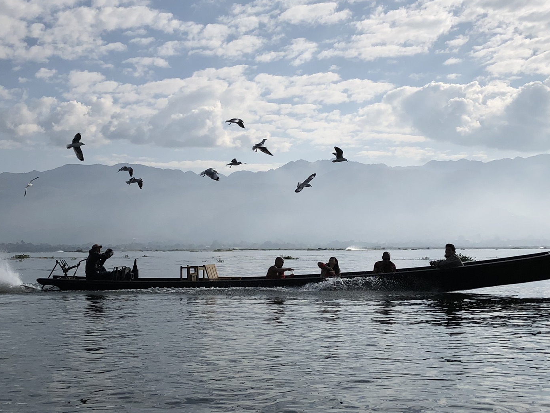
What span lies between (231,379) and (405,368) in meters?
3.66

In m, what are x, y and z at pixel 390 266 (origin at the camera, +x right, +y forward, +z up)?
(6.08, 31.49, -3.21)

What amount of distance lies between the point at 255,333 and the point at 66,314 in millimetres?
10121

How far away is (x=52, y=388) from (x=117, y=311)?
47.7ft

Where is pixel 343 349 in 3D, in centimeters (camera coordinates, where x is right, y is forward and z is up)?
(168, 1457, -351)

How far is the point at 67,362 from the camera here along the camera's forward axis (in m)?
13.0

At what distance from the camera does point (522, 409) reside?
360 inches

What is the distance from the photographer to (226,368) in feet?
40.1

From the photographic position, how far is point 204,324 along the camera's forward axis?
20050 millimetres

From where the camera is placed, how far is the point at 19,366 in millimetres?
12637

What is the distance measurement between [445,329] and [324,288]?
44.4 feet

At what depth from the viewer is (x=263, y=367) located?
40.5ft

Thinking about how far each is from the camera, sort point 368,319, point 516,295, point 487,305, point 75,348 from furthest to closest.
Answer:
1. point 516,295
2. point 487,305
3. point 368,319
4. point 75,348

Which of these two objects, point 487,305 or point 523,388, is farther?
point 487,305

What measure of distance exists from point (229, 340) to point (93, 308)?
474 inches

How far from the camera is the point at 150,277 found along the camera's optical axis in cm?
6163

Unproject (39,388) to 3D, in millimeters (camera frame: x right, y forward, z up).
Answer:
(-4220, 10520, -3265)

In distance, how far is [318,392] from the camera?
1018 cm

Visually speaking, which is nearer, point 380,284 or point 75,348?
point 75,348

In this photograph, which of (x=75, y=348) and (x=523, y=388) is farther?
(x=75, y=348)

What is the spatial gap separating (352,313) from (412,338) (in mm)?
6399

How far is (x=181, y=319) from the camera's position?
21463mm

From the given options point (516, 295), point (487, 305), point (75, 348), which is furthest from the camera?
point (516, 295)
